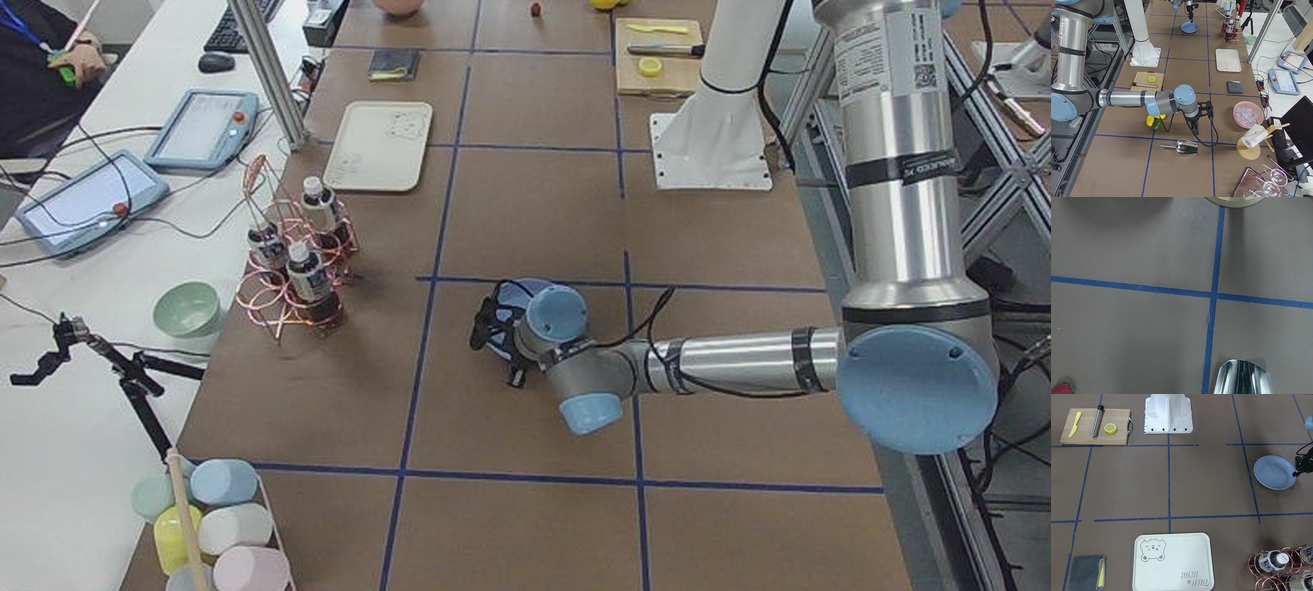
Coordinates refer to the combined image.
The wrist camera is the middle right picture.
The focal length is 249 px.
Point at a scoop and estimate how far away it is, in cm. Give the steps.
Location: (1242, 390)
Endpoints: (1214, 388), (1271, 388)
Size in pixels = 1271 − 1214 = 57 px
Real size ≈ 8.4 cm
Distance = focal length × real size / size in pixels = 249 × 8.4 / 57 = 36.7 cm
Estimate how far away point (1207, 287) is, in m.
0.410
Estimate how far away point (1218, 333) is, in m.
0.394
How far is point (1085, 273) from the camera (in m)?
0.421
